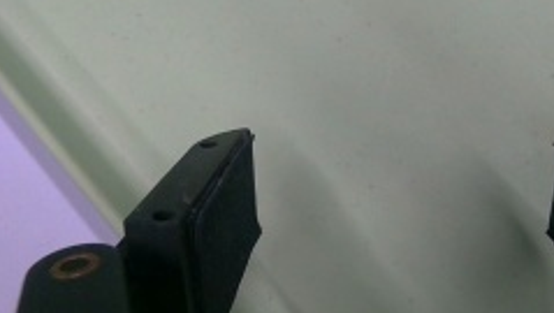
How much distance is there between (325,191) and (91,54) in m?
0.07

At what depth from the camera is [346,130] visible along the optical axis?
0.399 ft

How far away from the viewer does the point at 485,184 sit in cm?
11.3

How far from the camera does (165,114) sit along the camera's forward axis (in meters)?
0.13

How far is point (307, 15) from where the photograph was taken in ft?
0.42

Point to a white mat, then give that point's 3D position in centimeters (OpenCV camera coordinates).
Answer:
(399, 38), at (3.1, -3.0, 12.4)

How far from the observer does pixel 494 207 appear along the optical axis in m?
0.11

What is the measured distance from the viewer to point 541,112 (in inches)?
4.46

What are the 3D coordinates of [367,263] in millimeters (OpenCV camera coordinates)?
(21, 24, 115)

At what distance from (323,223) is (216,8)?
0.206 ft

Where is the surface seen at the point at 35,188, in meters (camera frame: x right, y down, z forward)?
(-0.057, 0.008, 0.133)

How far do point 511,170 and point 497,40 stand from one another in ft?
0.11

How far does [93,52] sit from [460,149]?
0.10 m

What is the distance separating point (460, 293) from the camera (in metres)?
0.11

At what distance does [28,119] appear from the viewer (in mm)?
137
